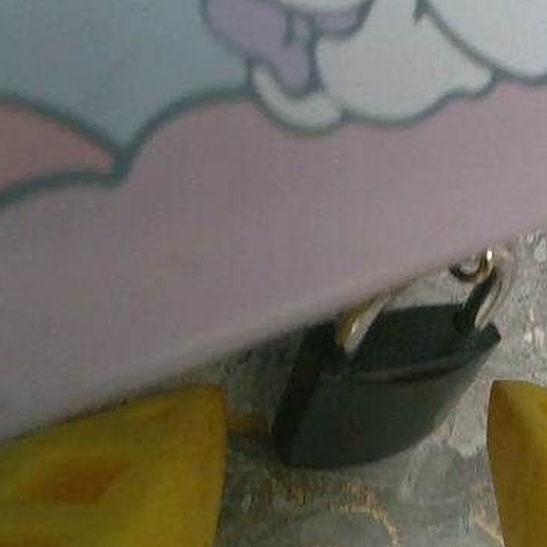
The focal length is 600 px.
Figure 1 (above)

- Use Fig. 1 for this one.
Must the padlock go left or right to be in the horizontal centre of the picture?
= left
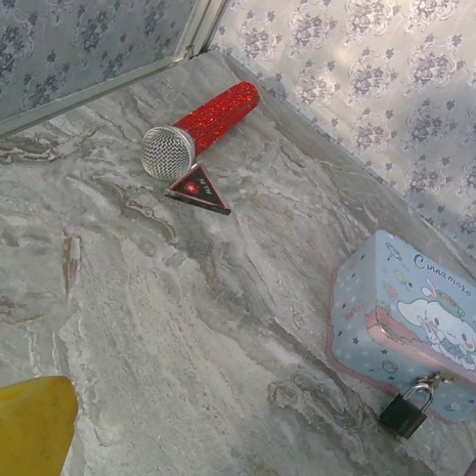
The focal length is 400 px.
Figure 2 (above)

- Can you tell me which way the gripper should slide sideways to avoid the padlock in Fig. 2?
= left
